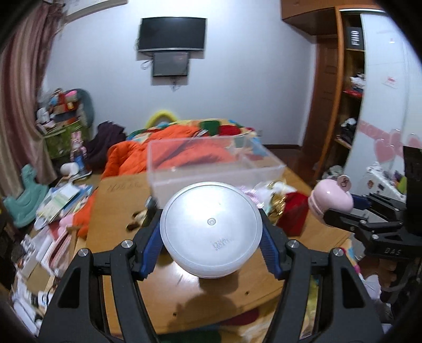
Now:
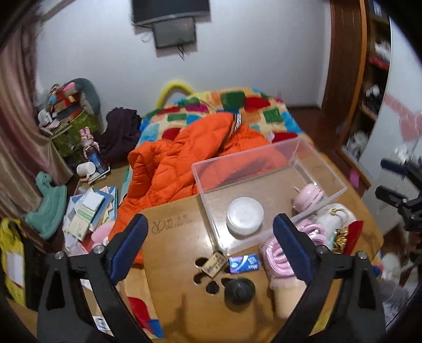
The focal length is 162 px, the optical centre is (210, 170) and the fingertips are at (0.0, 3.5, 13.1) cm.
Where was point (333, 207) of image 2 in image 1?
[271, 182]
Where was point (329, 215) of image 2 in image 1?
[268, 189]
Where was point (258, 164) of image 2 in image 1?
[209, 159]
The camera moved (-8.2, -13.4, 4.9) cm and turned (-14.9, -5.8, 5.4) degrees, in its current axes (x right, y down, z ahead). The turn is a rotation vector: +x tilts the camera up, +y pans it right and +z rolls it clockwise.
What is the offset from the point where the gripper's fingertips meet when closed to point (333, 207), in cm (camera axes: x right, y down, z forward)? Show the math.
In image 1: (271, 182)
Lens distortion: too large to triangulate
Estimated depth ~ 23.5 cm
Right of the camera ~ 23.1 cm
Down from the camera ~ 7.0 cm
Offset = (right, down, depth) - fingertips = (23.1, 7.0, 23.5) - (0.0, 3.5, 13.1) = (23.1, 3.5, 10.4) cm
Between the fingers? no
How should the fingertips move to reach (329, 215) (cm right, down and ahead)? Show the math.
In image 1: (268, 189)
Lens distortion: too large to triangulate
Estimated depth ~ 22.7 cm
Right of the camera ~ 21.5 cm
Down from the camera ~ 8.2 cm
Offset = (right, down, depth) - fingertips = (21.5, 8.2, 22.7) - (0.0, 3.5, 13.1) = (21.5, 4.7, 9.6) cm
Between the fingers? no
